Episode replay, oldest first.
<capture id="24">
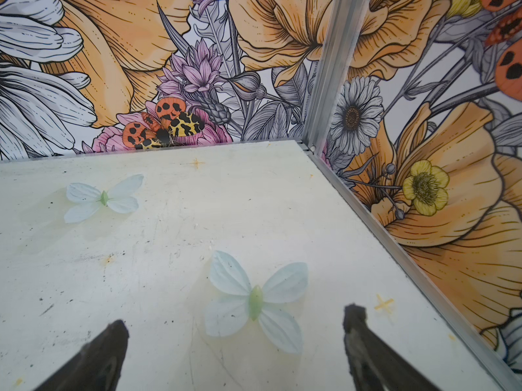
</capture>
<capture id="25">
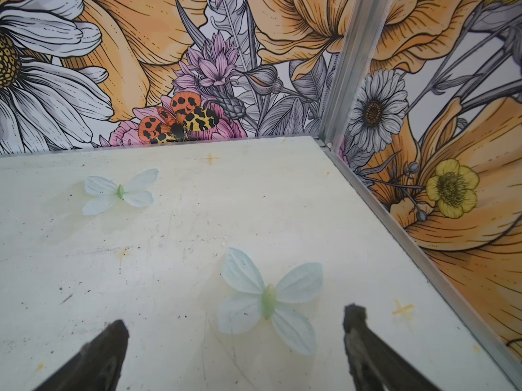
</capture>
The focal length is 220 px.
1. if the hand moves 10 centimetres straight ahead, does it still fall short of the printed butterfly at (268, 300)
No.
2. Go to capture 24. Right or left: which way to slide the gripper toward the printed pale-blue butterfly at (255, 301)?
Right.
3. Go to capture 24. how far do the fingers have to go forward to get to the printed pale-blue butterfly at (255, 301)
About 8.6 centimetres.
